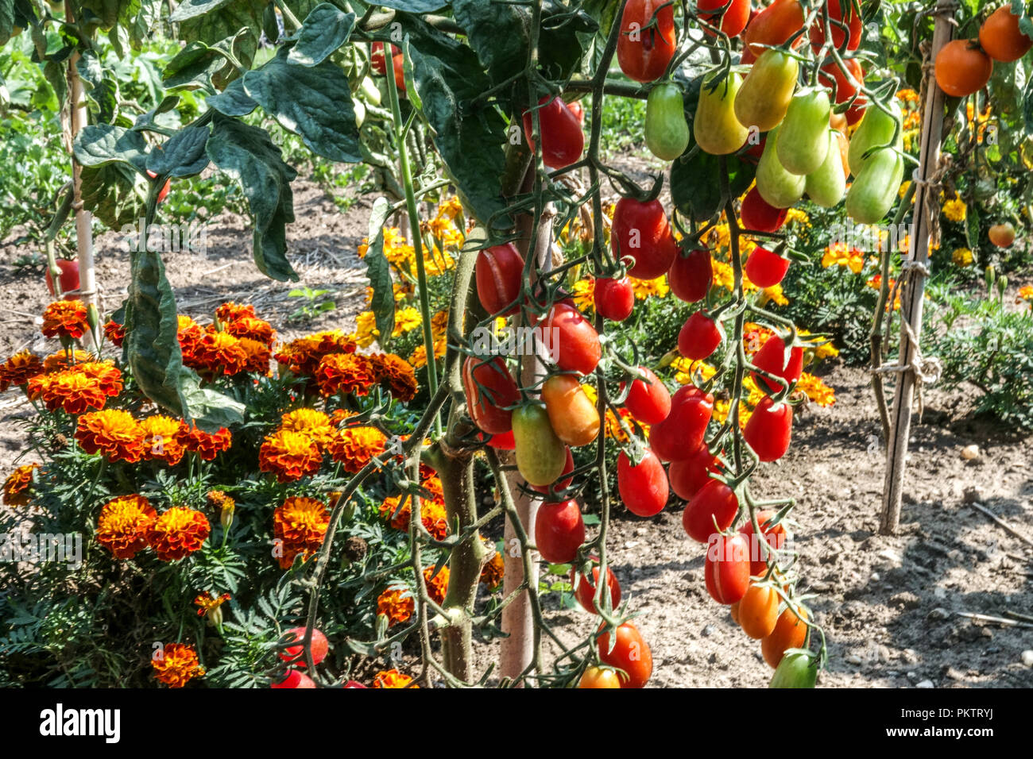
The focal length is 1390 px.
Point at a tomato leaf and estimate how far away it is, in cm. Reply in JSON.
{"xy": [258, 188], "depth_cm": 85.0}
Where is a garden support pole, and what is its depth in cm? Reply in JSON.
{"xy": [916, 277], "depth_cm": 176.8}
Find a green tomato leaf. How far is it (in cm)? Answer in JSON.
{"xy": [309, 105], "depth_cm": 84.6}
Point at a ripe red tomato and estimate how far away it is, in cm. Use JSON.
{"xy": [643, 237], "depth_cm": 87.7}
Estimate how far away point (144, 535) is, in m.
1.42
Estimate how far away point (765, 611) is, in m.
0.90
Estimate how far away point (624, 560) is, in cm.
186.1
